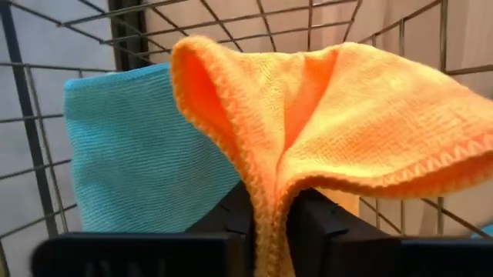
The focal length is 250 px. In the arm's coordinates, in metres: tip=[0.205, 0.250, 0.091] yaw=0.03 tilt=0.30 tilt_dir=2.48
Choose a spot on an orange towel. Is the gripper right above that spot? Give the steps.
Orange towel: pixel (265, 204)
Spot straight below the gripper: (271, 184)
Offset right in the picture ≈ 0.003 m
Offset up in the picture ≈ 0.005 m, ignoring height (the point only appears below the landing spot because of the viewpoint)
Picture right, in the arm's axes = (cos(yaw), sin(yaw)) = (cos(0.03), sin(0.03)) = (1.000, 0.030)
Picture up, in the arm's axes = (-sin(yaw), cos(yaw)) = (-0.030, 1.000)
Move = offset right · picture right + offset up · picture up = 0.003 · (1.000, 0.030) + 0.005 · (-0.030, 1.000) = (0.003, 0.005) m
Target = tip + move = (0.205, 0.250) + (0.003, 0.005) = (0.208, 0.255) m
Distance to move = √(0.003² + 0.005²) = 0.006 m
Lined up (within 0.02 m)? 0.006 < 0.02, so yes
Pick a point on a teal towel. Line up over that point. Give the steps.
Teal towel: pixel (139, 154)
Spot straight below the gripper: (271, 184)
Offset right in the picture ≈ -0.078 m
Offset up in the picture ≈ 0.007 m
Picture right, in the arm's axes = (cos(yaw), sin(yaw)) = (cos(0.03), sin(0.03)) = (1.000, 0.030)
Picture up, in the arm's axes = (-sin(yaw), cos(yaw)) = (-0.030, 1.000)
Move = offset right · picture right + offset up · picture up = -0.078 · (1.000, 0.030) + 0.007 · (-0.030, 1.000) = (-0.078, 0.005) m
Target = tip + move = (0.205, 0.250) + (-0.078, 0.005) = (0.127, 0.255) m
Distance to move = √((-0.078)² + 0.005²) = 0.078 m
Lined up to begin with (within 0.02 m)? 0.078 ≥ 0.02, so no
